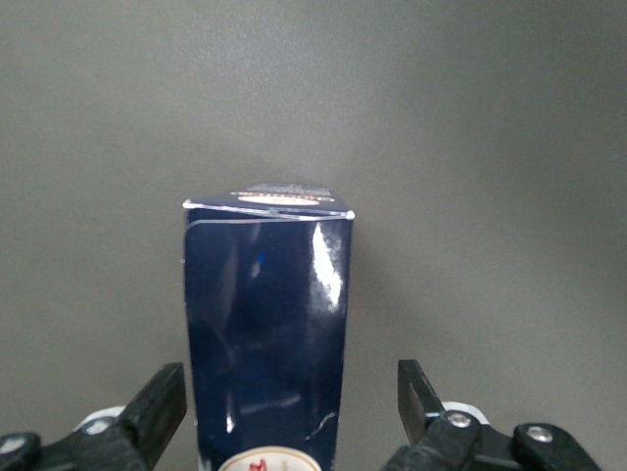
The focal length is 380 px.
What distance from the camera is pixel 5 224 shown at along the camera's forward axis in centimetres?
21.5

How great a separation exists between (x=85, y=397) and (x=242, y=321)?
0.20m

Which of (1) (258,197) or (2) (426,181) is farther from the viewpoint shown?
(2) (426,181)

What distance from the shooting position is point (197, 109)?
206 mm

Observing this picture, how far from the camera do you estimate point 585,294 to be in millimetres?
234

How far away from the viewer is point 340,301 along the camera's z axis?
10.6cm

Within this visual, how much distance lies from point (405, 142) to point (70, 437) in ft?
0.64

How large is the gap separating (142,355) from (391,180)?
0.598 feet

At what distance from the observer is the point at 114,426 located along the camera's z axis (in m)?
0.11

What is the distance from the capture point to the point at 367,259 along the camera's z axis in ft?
0.73

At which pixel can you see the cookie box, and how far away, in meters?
(266, 339), 0.105 meters

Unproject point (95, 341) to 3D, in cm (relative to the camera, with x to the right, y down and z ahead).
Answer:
(-13.4, 6.1, 22.9)

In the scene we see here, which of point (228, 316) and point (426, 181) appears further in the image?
point (426, 181)

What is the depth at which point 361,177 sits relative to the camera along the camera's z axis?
0.706 ft

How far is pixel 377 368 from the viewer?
9.32 inches

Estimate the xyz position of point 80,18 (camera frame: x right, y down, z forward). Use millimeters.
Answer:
(-122, -115, 195)

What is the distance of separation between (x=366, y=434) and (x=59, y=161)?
0.25 metres

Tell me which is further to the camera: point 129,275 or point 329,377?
point 129,275
